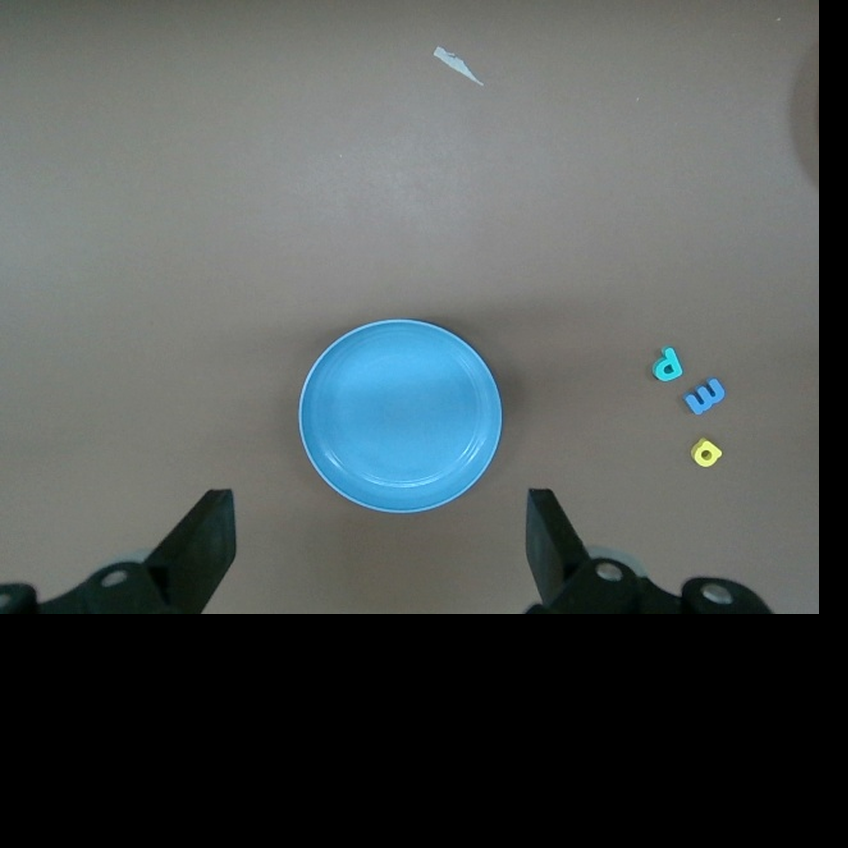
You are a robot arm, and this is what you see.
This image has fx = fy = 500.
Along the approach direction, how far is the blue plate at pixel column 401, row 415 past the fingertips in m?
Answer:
about 0.332 meters
